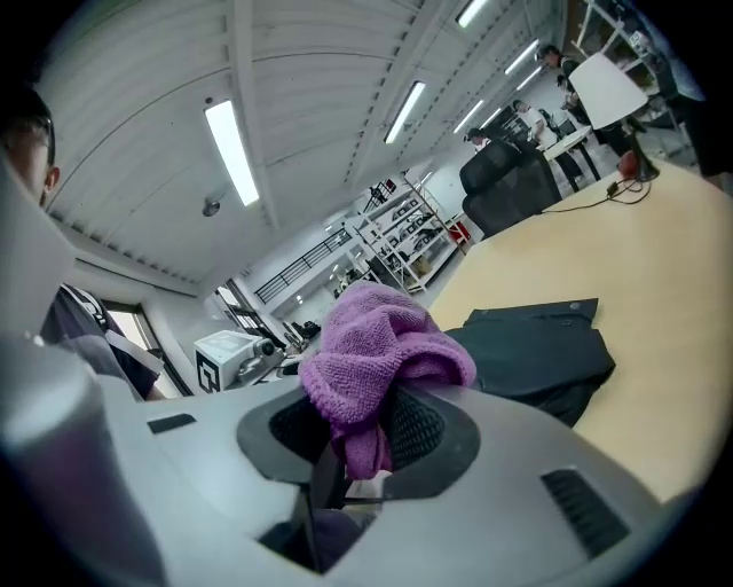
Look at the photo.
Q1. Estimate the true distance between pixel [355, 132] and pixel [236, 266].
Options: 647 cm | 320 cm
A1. 320 cm

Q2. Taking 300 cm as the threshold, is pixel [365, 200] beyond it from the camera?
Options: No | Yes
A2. Yes

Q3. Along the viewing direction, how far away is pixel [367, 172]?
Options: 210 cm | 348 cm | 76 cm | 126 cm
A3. 348 cm

